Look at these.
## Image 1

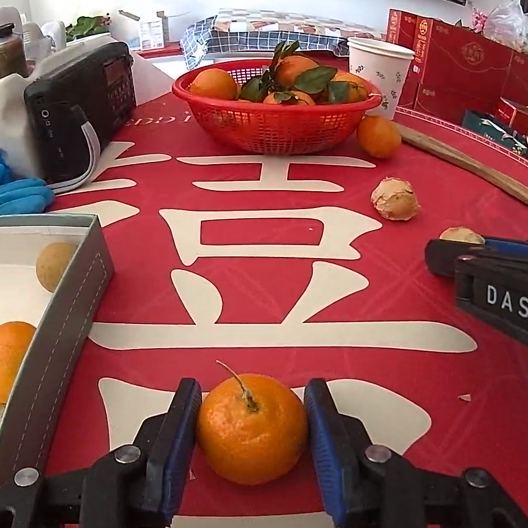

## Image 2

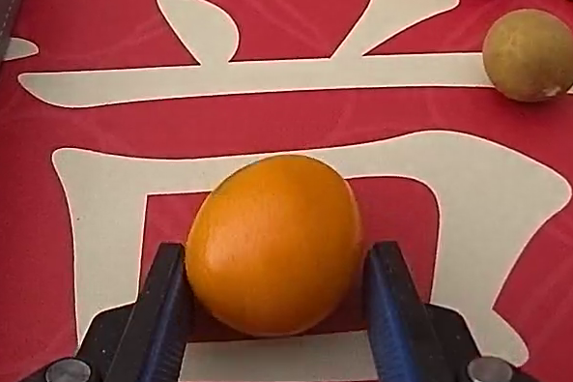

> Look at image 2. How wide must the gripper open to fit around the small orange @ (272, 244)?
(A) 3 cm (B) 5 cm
(A) 3 cm
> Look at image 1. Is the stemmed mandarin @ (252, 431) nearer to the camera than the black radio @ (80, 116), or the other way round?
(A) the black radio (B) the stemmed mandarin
(B) the stemmed mandarin
